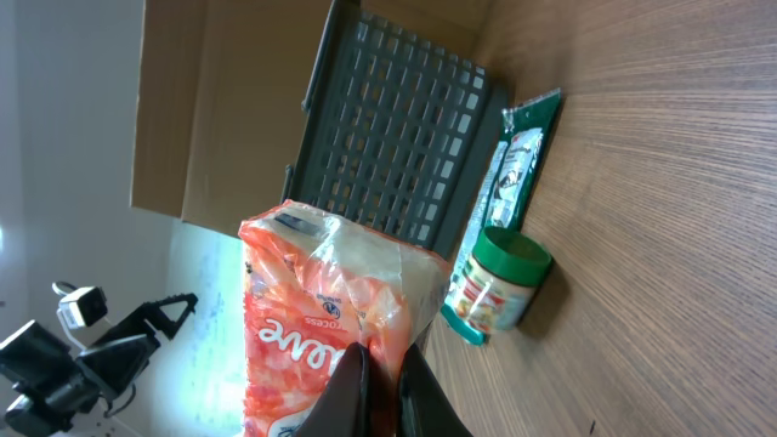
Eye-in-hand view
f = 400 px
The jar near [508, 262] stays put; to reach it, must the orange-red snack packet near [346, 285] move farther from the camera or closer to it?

farther

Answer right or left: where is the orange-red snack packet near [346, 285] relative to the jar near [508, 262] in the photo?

left

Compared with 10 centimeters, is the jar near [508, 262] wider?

no

